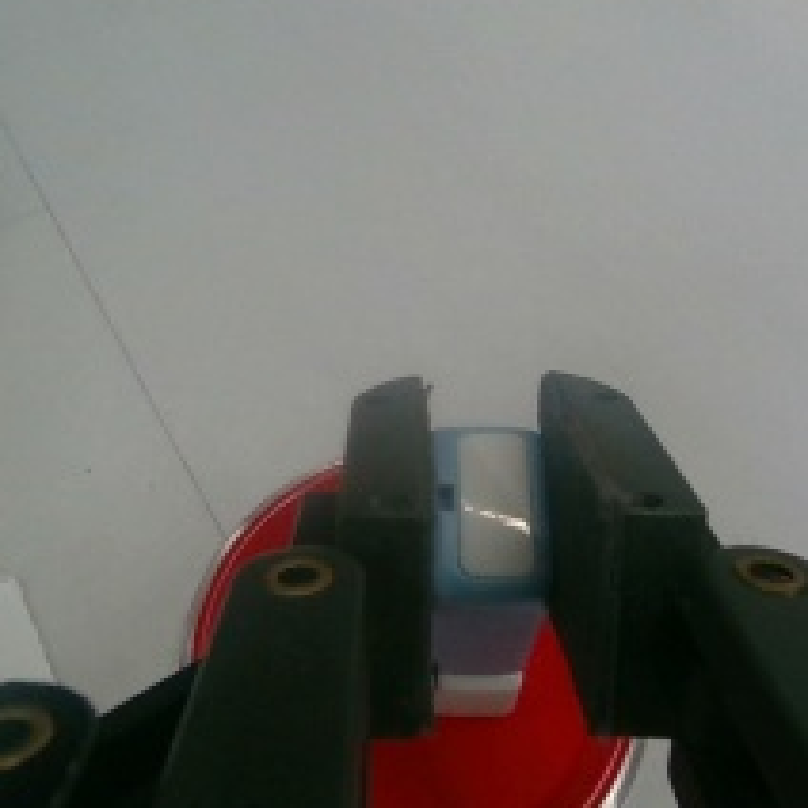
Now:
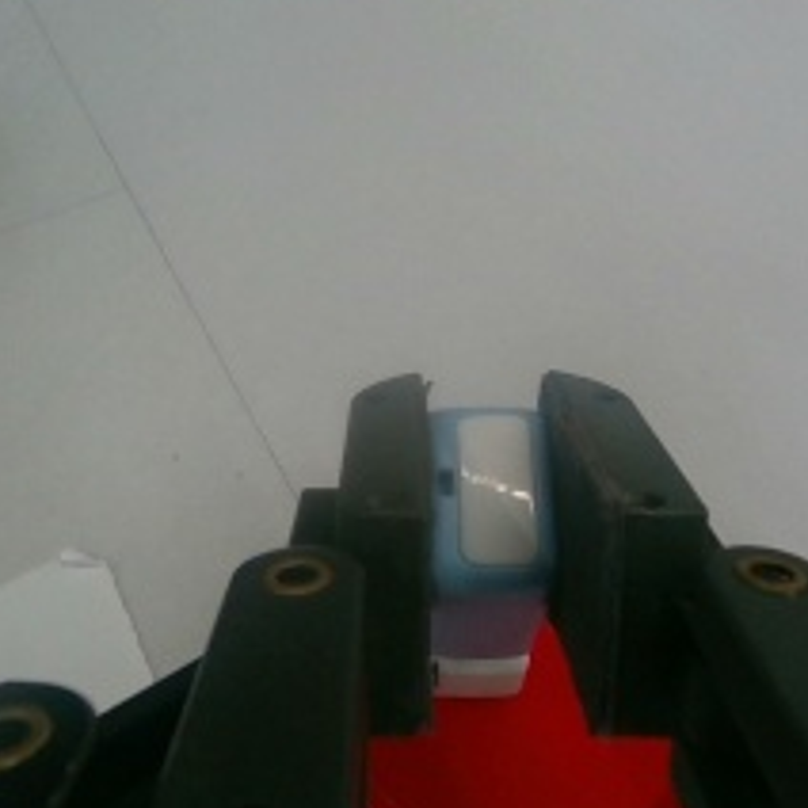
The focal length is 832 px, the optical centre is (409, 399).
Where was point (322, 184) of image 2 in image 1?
[241, 199]
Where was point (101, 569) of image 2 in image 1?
[9, 584]
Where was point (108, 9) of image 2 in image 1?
[35, 36]
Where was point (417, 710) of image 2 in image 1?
on the gripper
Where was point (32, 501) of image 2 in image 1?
out of view
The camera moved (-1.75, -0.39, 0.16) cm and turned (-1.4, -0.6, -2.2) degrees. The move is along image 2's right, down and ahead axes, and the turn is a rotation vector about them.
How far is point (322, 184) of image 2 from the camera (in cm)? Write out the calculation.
Same point in image 1: (241, 199)
Lens distortion: small
With the camera's turn undone = (241, 199) rotated by (1.4, 0.6, 2.2) degrees = (257, 172)
Disparity in x = 257 - 322 = -65 px
Pixels from centre = 257 - 409 = -152 px
Depth = (focal length × move right - pixels from centre × move ahead) / disparity = (832 × (-1.75) - (-152) × 0.16) / (-65) = (-1456 - (-24.32)) / (-65) = -1431.68 / (-65) = 22.0 cm
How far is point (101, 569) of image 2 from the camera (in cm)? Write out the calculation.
Same point in image 1: (9, 584)
Lens distortion: small
With the camera's turn undone = (9, 584) rotated by (1.4, 0.6, 2.2) degrees = (15, 547)
Disparity in x = 15 - 101 = -86 px
Pixels from centre = 15 - 409 = -394 px
Depth = (focal length × move right - pixels from centre × move ahead) / disparity = (832 × (-1.75) - (-394) × 0.16) / (-86) = (-1456 - (-63.04)) / (-86) = -1392.96 / (-86) = 16.2 cm
